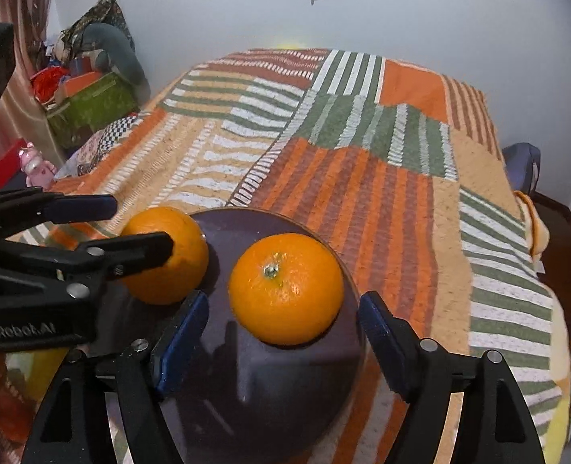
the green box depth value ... 34.3 inches
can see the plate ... yes
